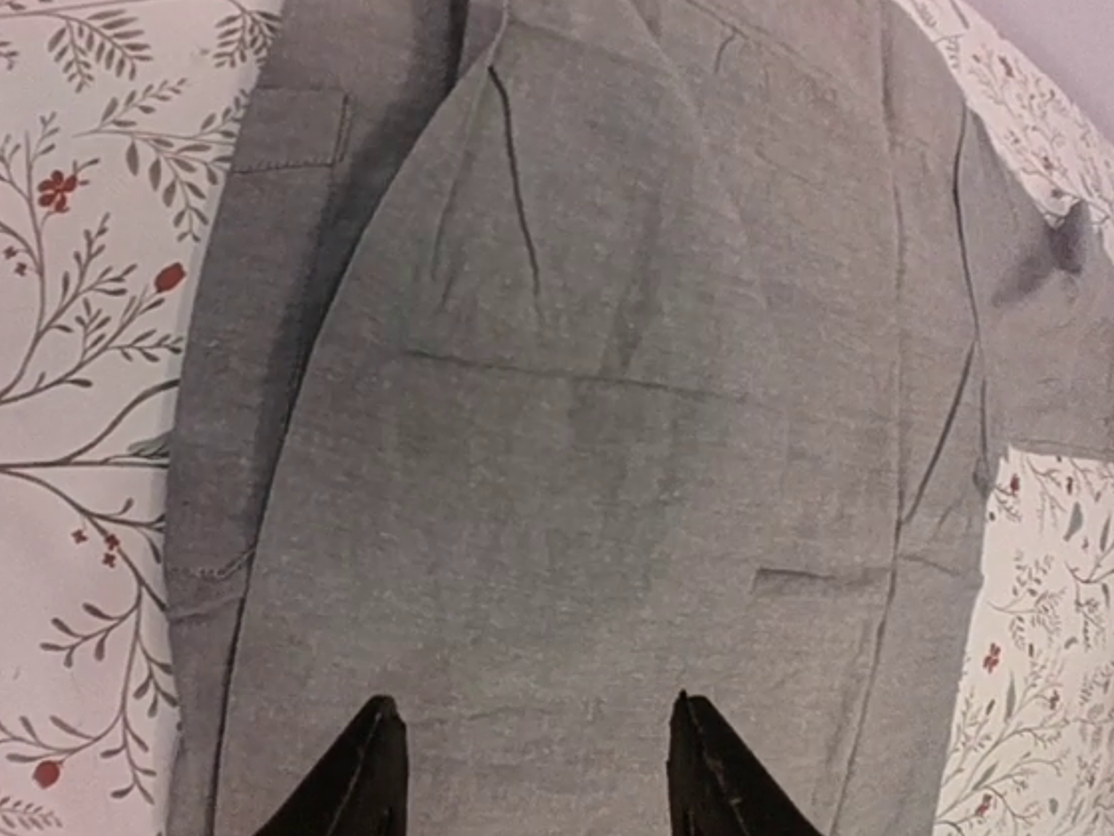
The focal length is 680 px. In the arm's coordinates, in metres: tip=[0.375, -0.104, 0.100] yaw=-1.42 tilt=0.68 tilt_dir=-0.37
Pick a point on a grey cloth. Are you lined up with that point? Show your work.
Grey cloth: pixel (655, 407)
Where the gripper would land, going straight down: (411, 606)
Offset right in the picture ≈ 0.081 m
Offset up in the picture ≈ 0.061 m
Picture right, in the arm's axes = (cos(yaw), sin(yaw)) = (cos(-1.42), sin(-1.42)) = (0.150, -0.989)
Picture up, in the arm's axes = (-sin(yaw), cos(yaw)) = (0.989, 0.150)
Move = offset right * picture right + offset up * picture up = 0.081 * (0.150, -0.989) + 0.061 * (0.989, 0.150) = (0.072, -0.071) m
New position = tip + move = (0.375, -0.104) + (0.072, -0.071) = (0.447, -0.175) m
Length of the move = sqrt(0.072^2 + (-0.071)^2) = 0.101 m
Lined up (within 0.02 m)? 0.101 >= 0.02, so no
